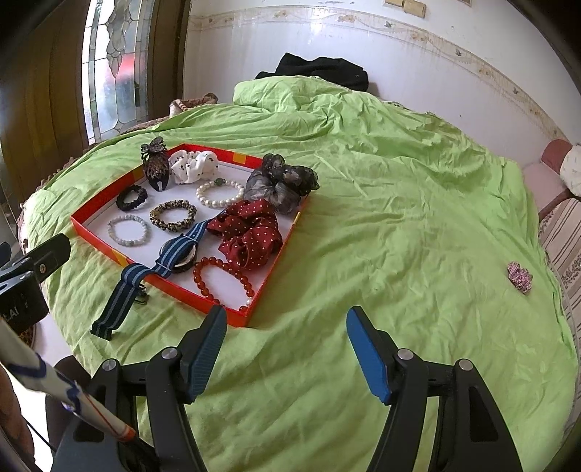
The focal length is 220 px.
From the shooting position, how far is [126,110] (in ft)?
2.303

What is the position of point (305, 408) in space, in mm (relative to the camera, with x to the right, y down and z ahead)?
(14, 119, 137)

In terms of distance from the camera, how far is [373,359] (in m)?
0.075

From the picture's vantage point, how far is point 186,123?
516 mm

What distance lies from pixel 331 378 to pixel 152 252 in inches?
8.38

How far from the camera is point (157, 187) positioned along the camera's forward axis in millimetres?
283

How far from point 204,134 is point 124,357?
51.6 centimetres

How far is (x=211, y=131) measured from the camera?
50.4cm

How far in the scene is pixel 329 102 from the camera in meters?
0.554

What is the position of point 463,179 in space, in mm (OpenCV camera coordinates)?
(502, -199, 459)

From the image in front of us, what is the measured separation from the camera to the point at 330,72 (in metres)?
0.591

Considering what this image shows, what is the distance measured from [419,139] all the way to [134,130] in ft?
2.865

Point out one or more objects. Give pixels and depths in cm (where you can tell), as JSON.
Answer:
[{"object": "green bedsheet", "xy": [399, 217], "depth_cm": 35.5}, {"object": "shallow red-rimmed cardboard tray", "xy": [88, 235]}]

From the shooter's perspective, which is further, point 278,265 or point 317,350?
point 278,265

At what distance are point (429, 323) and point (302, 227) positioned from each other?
0.198m

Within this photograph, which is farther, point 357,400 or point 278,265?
point 278,265

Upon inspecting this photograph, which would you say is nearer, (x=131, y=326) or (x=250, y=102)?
(x=131, y=326)

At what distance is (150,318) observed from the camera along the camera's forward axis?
161mm
